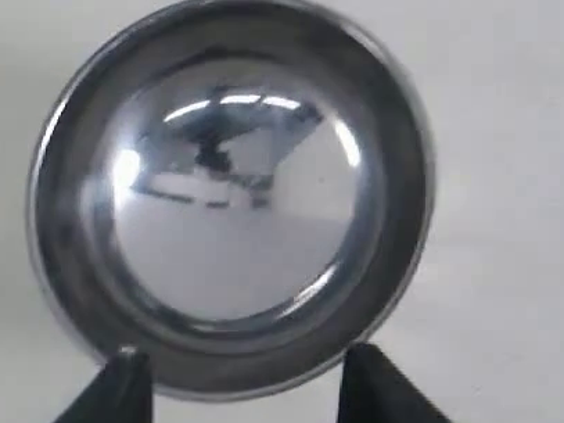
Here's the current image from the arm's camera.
**Question:** Depth to the spot at (153,268), please. Use m.
**Answer:** Close to 0.247 meters.

**Question:** Am I right that the spot at (81,17) is closer to the camera than the spot at (81,78), or not? Answer yes or no.
**Answer:** No

**Question:** How far is it from the spot at (81,17) over to the spot at (553,154)? Use m.
**Answer:** About 0.218 meters apart.

**Question:** Which is the closer of the two, the spot at (553,154) or the spot at (20,33)?
**Answer:** The spot at (553,154), I think.

**Question:** Measure how far the spot at (61,65) and the spot at (153,268) are from each other. Use m.
**Answer:** Around 0.126 meters, point to point.

